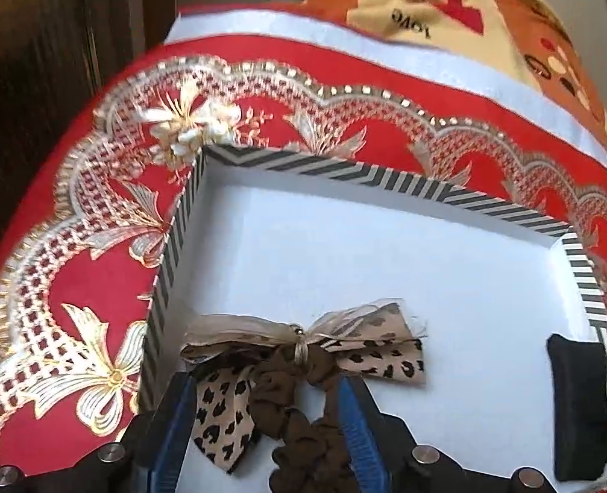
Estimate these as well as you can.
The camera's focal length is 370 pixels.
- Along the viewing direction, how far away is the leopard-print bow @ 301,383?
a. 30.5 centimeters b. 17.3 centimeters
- b. 17.3 centimeters
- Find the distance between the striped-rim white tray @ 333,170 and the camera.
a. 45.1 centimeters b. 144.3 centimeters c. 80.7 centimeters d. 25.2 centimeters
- d. 25.2 centimeters
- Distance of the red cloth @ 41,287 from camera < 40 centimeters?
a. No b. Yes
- b. Yes
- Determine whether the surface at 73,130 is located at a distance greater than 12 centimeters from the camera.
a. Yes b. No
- a. Yes
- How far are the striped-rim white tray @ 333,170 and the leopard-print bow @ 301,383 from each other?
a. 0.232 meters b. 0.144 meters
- b. 0.144 meters
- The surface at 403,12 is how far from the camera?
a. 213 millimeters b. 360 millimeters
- b. 360 millimeters
